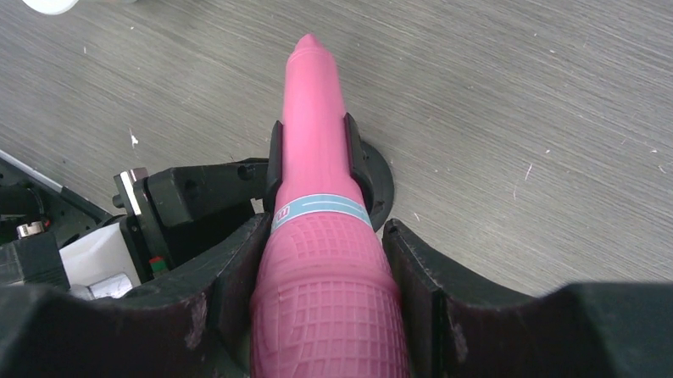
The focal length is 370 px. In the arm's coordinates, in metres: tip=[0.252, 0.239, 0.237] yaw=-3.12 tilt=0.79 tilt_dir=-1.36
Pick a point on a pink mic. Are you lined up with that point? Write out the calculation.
Pink mic: at (327, 327)
Spot straight below the gripper: (327, 223)
Error right in the picture ≈ 0.013 m
Error up in the picture ≈ -0.010 m
Picture right, in the arm's axes = (cos(yaw), sin(yaw)) = (cos(-3.12), sin(-3.12)) = (-1.000, -0.022)
Picture up, in the arm's axes = (-sin(yaw), cos(yaw)) = (0.022, -1.000)
Move = error right × picture right + error up × picture up = 0.013 × (-1.000, -0.022) + (-0.010) × (0.022, -1.000) = (-0.013, 0.010) m
New position = tip + move = (0.252, 0.239) + (-0.013, 0.010) = (0.239, 0.249) m
Length of the move = √((-0.013)² + 0.010²) = 0.016 m
Lined up (within 0.02 m)? 0.016 < 0.02, so yes
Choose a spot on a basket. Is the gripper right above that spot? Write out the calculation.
Basket: at (50, 5)
Spot straight below the gripper: (327, 223)
Error right in the picture ≈ -0.269 m
Error up in the picture ≈ 0.151 m
Picture right, in the arm's axes = (cos(yaw), sin(yaw)) = (cos(-3.12), sin(-3.12)) = (-1.000, -0.022)
Picture up, in the arm's axes = (-sin(yaw), cos(yaw)) = (0.022, -1.000)
Move = error right × picture right + error up × picture up = -0.269 × (-1.000, -0.022) + 0.151 × (0.022, -1.000) = (0.272, -0.145) m
New position = tip + move = (0.252, 0.239) + (0.272, -0.145) = (0.524, 0.094) m
Length of the move = √(0.272² + (-0.145)²) = 0.308 m
Lined up (within 0.02 m)? 0.308 ≥ 0.02, so no
